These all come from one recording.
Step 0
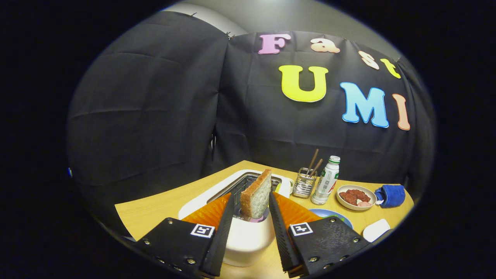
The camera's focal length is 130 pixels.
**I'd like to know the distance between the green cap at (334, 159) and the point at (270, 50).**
97.8cm

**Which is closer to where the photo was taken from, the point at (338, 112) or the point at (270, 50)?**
the point at (338, 112)

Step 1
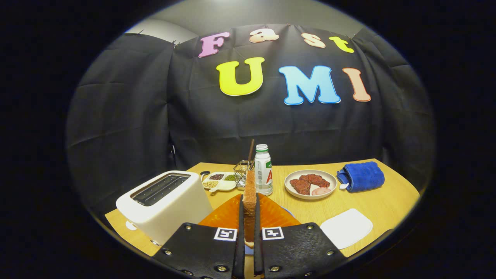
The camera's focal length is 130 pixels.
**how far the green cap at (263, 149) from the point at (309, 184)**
23.7cm

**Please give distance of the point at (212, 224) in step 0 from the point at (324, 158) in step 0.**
73.4cm

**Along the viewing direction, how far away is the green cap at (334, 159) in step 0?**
33.7cm

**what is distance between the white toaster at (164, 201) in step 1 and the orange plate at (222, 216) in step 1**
13.5cm

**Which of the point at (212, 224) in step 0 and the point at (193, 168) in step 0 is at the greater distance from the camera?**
the point at (193, 168) in step 0

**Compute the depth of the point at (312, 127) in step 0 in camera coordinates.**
66.4cm

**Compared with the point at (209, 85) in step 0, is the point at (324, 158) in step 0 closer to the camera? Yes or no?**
yes

